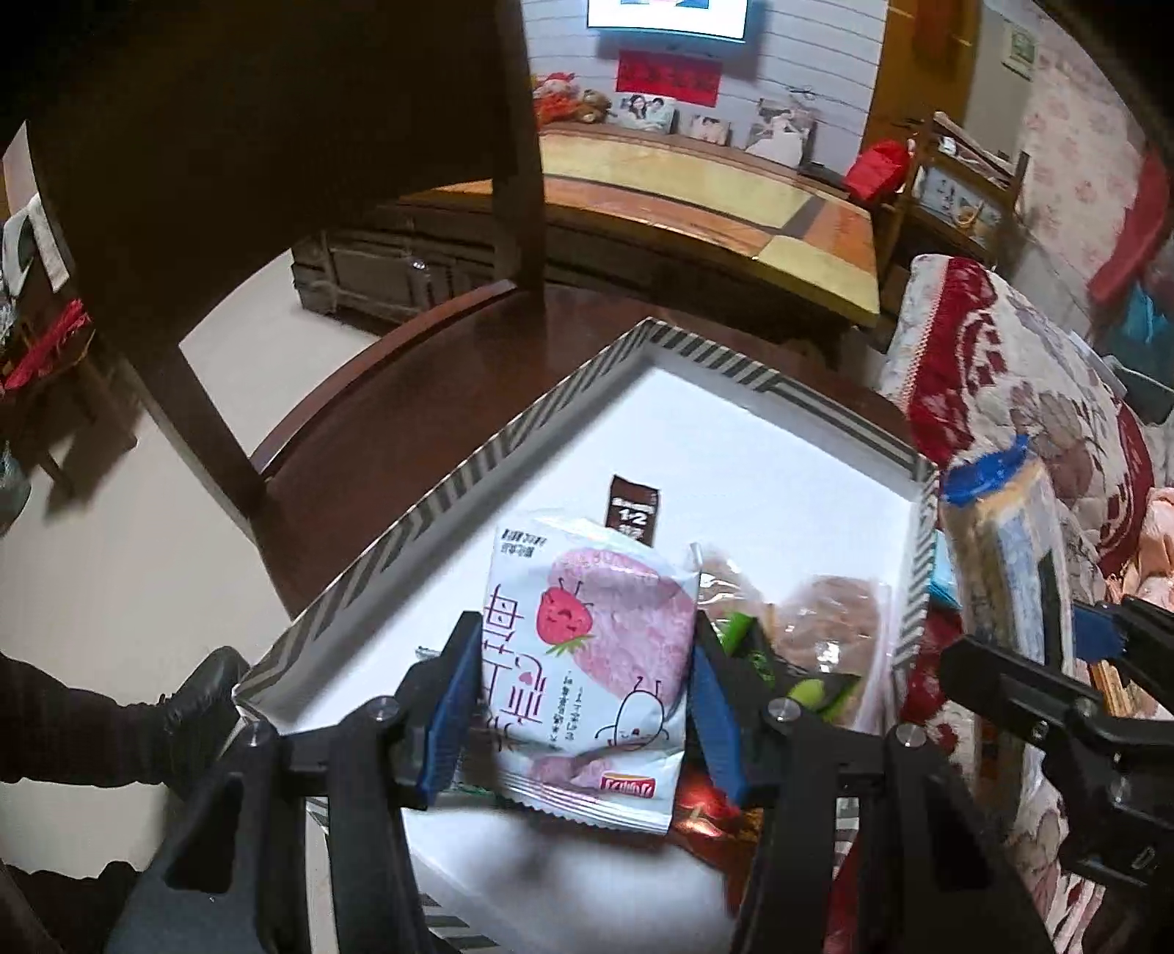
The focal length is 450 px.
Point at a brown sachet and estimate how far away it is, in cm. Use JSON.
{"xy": [635, 511], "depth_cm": 22.7}
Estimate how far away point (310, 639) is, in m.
0.160
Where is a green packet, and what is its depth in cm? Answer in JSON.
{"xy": [808, 690], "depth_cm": 12.2}
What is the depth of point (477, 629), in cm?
10.8
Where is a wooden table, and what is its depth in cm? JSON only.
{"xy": [698, 206], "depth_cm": 55.5}
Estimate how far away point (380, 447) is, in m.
0.265
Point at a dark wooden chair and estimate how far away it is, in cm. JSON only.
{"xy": [412, 368], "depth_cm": 31.4}
